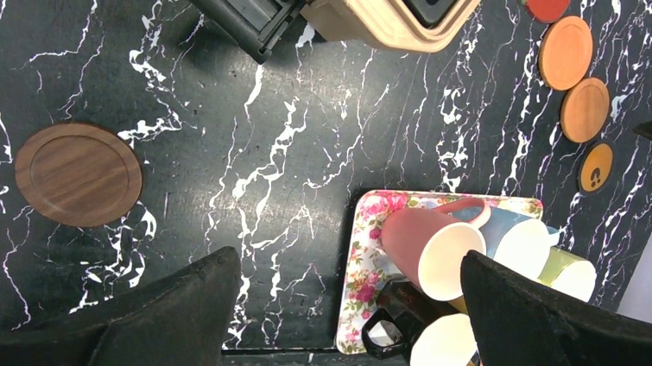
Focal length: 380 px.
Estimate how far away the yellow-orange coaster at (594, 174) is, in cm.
58.7
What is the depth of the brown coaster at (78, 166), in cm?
32.5
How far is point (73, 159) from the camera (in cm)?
30.5
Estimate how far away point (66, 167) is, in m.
0.305
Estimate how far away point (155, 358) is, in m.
0.086
